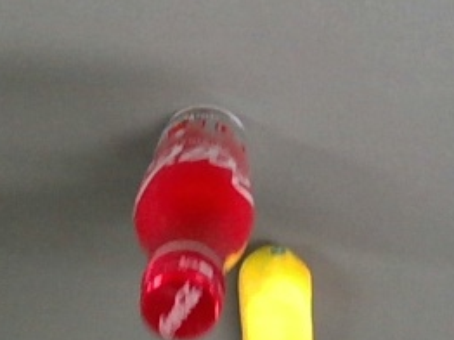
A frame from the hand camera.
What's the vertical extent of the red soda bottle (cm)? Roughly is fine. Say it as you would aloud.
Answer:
Eighteen centimetres.
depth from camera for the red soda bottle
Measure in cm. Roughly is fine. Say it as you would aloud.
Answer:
Twenty-six centimetres.
